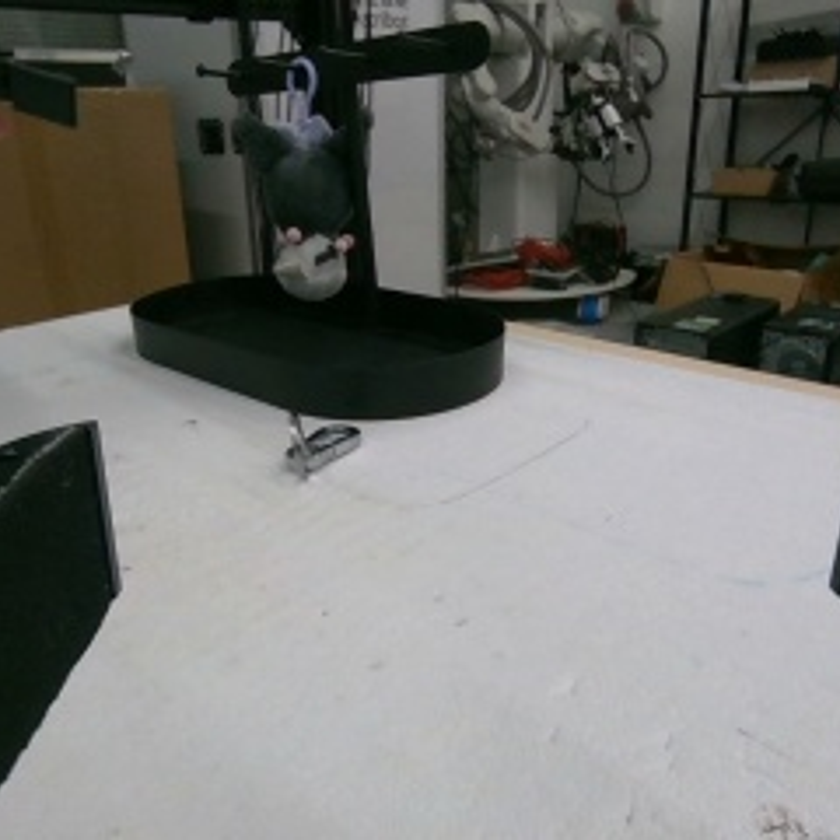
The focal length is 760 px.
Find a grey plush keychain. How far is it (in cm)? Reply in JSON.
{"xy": [295, 148], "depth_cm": 50.8}
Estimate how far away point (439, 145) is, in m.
2.52
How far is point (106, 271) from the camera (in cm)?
196.8
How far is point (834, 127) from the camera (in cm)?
276.4
